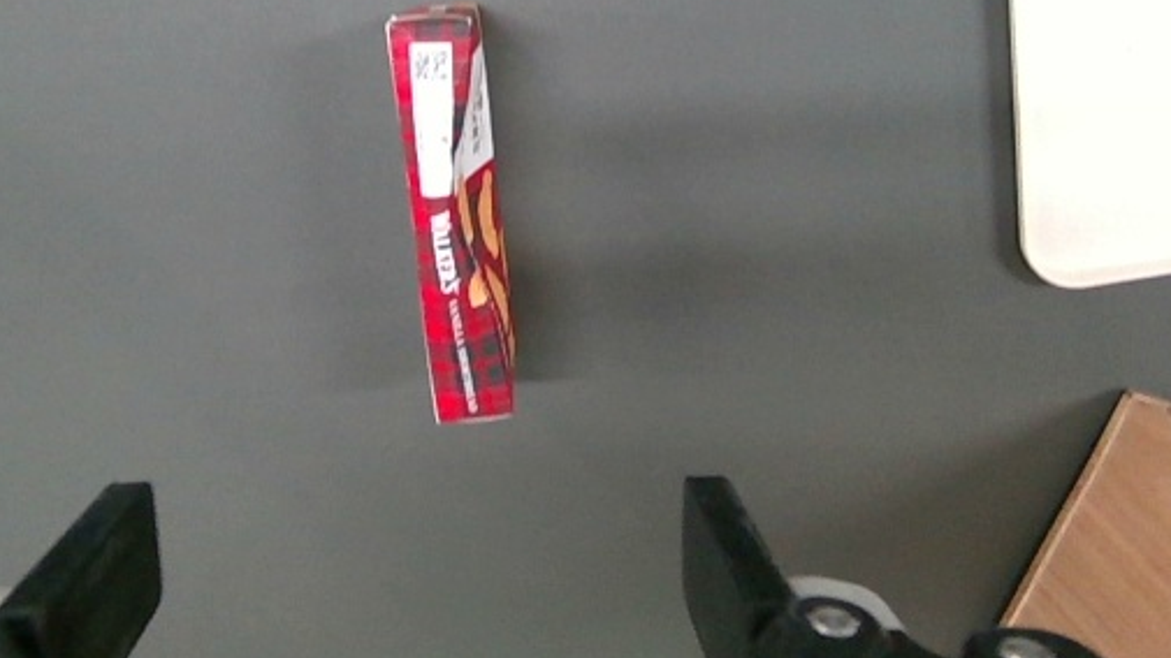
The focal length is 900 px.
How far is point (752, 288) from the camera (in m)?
0.551
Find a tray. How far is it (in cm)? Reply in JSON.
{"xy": [1121, 70], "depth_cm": 50.5}
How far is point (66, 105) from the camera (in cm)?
53.8
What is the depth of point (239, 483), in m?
0.599
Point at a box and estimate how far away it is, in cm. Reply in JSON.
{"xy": [455, 221], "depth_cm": 43.8}
